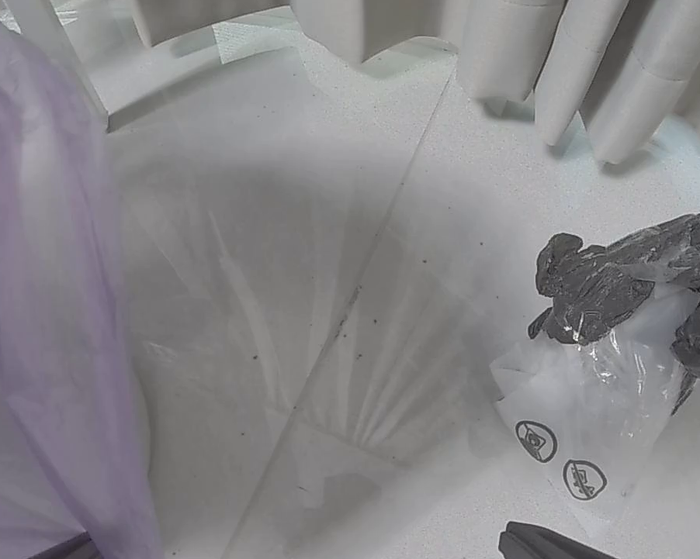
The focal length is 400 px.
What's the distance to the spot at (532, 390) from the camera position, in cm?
18.6 centimetres
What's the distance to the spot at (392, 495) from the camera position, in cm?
19.1 centimetres
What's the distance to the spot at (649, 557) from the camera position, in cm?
16.5 centimetres
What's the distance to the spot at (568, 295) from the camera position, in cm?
17.2 centimetres
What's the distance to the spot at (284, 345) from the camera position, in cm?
23.4 centimetres
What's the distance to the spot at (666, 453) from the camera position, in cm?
19.7 centimetres
